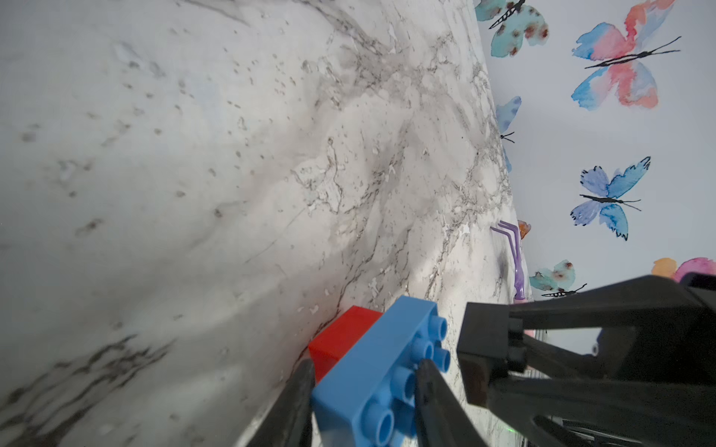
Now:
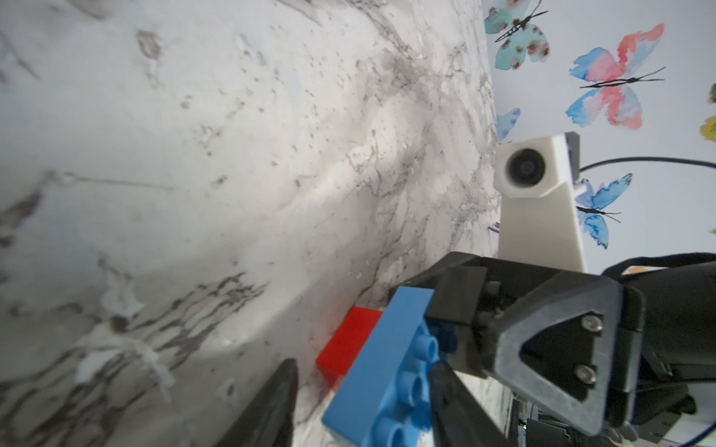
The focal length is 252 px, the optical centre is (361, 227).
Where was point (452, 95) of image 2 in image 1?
[437, 90]
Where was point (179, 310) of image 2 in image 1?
[21, 402]
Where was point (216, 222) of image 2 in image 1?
[86, 279]
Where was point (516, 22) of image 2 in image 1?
[510, 6]
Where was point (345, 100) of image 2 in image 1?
[288, 108]
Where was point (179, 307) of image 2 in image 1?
[22, 399]
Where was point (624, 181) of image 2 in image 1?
[642, 165]
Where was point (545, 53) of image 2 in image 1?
[544, 34]
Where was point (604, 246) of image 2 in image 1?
[624, 237]
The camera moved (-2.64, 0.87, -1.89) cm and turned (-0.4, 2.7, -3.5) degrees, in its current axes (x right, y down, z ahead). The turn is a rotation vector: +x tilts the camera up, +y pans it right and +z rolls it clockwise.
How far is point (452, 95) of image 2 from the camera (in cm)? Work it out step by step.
Same point in image 1: (437, 90)
Lens distortion: small, but non-square pixels can throw off triangulation
Estimated depth ≈ 26.3 cm
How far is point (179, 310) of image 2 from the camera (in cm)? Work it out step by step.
Same point in image 1: (21, 402)
Lens distortion: small, but non-square pixels can throw off triangulation
Estimated depth ≈ 6.9 cm
